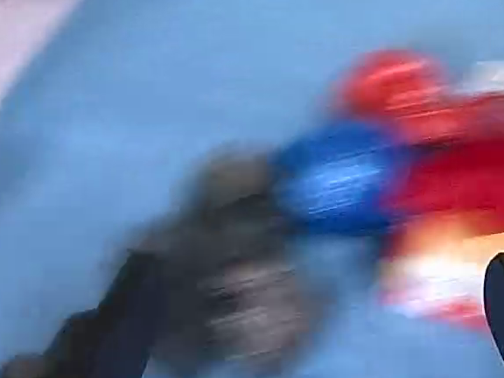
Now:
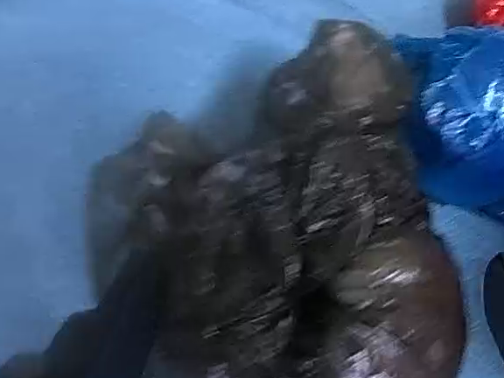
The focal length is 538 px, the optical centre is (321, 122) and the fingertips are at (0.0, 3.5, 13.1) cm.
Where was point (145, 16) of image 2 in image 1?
[125, 167]
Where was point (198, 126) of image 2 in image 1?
[166, 235]
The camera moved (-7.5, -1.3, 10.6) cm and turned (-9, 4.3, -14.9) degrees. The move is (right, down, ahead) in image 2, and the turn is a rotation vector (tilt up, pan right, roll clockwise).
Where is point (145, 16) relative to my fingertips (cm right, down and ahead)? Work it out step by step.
Match in image 1: (125, 167)
Lens distortion: too large to triangulate
Depth ≈ 20.8 cm
Right of the camera ≈ -7.2 cm
Down from the camera ≈ -4.3 cm
Offset = (right, down, depth) − fingertips = (-7.2, -4.3, 20.8) − (0.0, 3.5, 13.1) = (-7.2, -7.8, 7.7) cm
Between the fingers? no
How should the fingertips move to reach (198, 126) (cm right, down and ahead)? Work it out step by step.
Match in image 1: (166, 235)
Lens distortion: too large to triangulate
Depth ≈ 18.5 cm
Right of the camera = (x − centre x) × depth / focal length = (198 − 321) × 18.5 / 538 = -4.2 cm
Down from the camera = (y − centre y) × depth / focal length = (126 − 122) × 18.5 / 538 = 0.1 cm
Offset = (right, down, depth) − fingertips = (-4.2, 0.1, 18.5) − (0.0, 3.5, 13.1) = (-4.2, -3.4, 5.4) cm
Between the fingers? no
